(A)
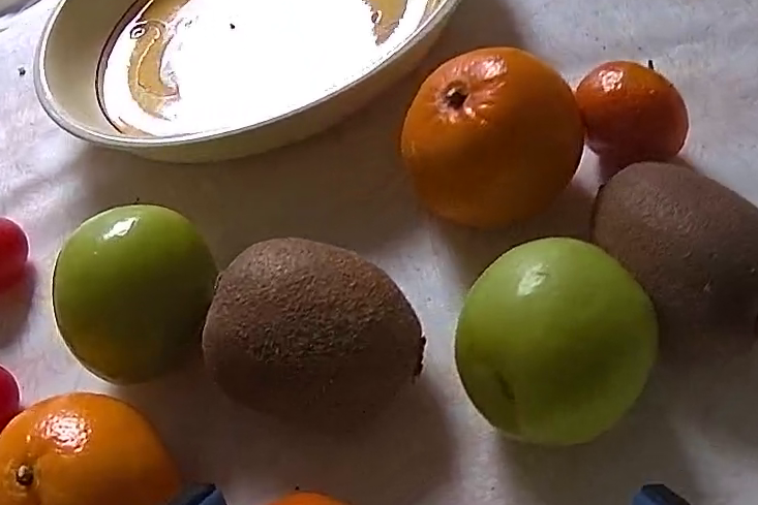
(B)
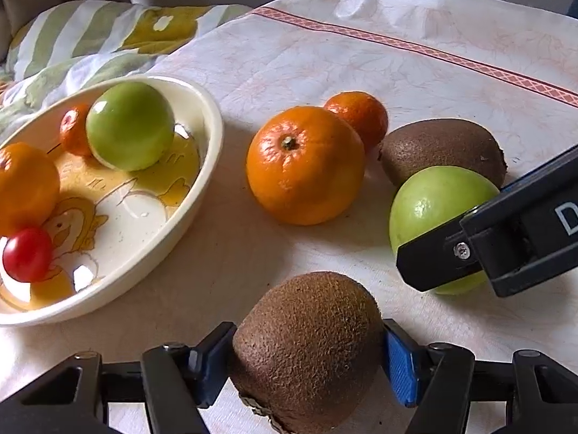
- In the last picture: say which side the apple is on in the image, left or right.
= right
